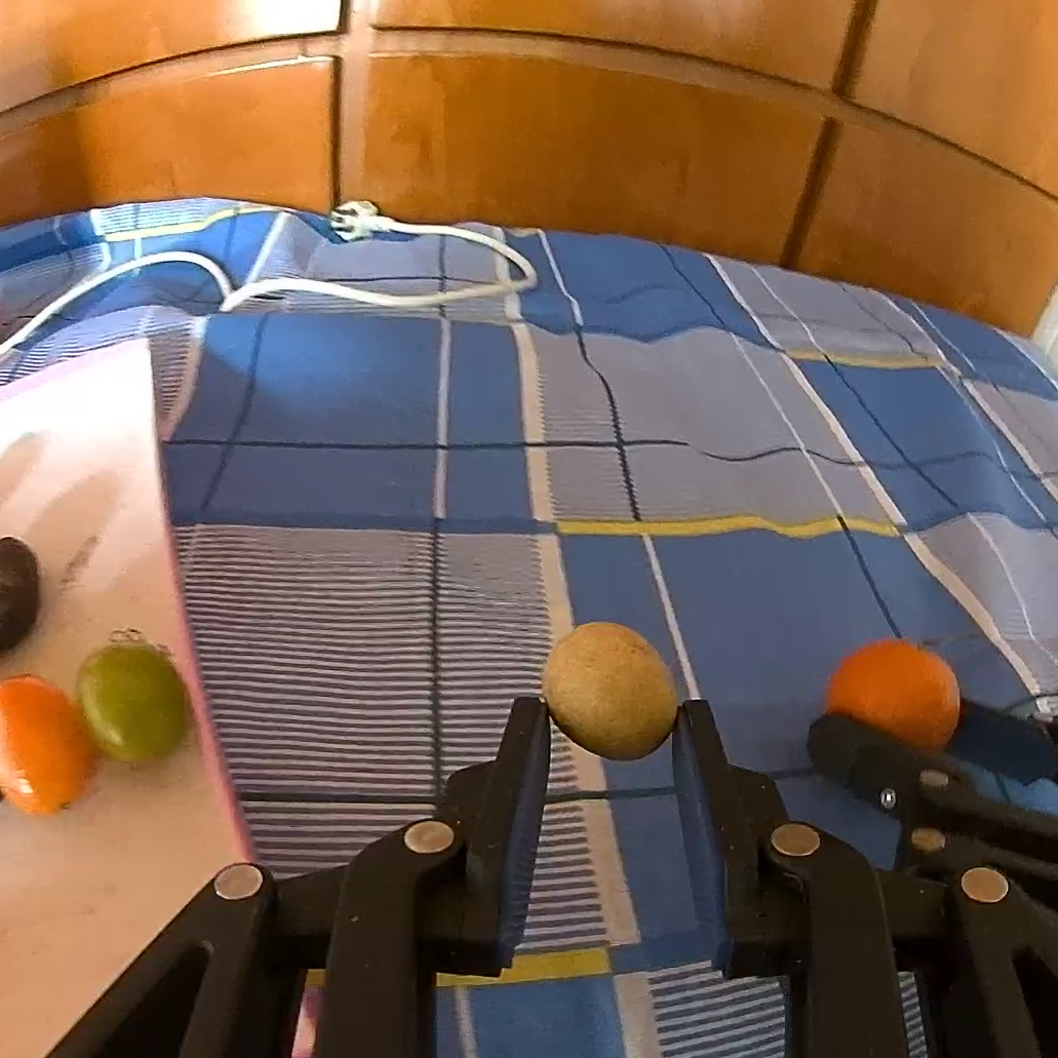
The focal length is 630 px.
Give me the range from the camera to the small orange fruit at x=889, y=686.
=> roughly 15.9 cm
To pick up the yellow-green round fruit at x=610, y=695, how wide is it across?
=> roughly 2.3 cm
